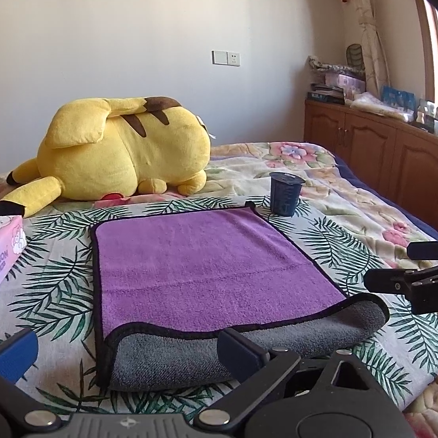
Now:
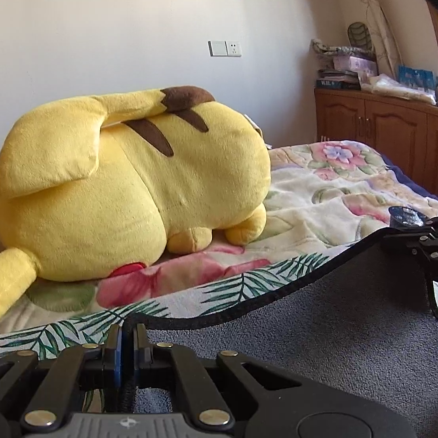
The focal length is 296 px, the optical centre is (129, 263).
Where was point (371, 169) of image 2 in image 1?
[318, 165]
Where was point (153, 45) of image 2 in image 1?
[164, 50]
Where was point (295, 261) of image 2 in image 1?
[209, 199]
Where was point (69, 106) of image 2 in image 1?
[90, 104]
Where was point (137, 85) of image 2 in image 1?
[146, 82]
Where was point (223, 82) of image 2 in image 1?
[220, 86]
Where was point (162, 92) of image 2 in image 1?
[145, 100]
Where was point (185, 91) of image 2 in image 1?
[158, 100]
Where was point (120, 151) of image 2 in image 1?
[116, 131]
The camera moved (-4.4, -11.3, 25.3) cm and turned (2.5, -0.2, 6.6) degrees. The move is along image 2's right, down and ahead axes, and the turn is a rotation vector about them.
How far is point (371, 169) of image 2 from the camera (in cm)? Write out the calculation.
In image 1: (318, 165)
Lens distortion: too large to triangulate
Estimated depth ≈ 53.9 cm
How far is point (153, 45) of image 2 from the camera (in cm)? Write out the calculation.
In image 1: (164, 50)
Lens distortion: too large to triangulate
Estimated depth ≈ 105.0 cm
